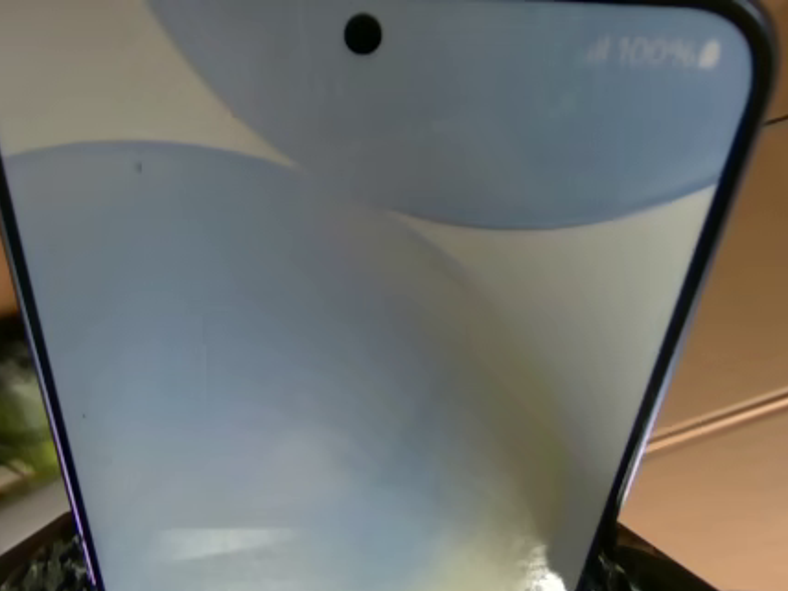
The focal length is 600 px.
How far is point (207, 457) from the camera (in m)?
0.079
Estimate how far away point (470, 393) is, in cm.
7.4
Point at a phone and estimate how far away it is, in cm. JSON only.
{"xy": [361, 208], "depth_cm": 6.4}
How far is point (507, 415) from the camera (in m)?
0.075
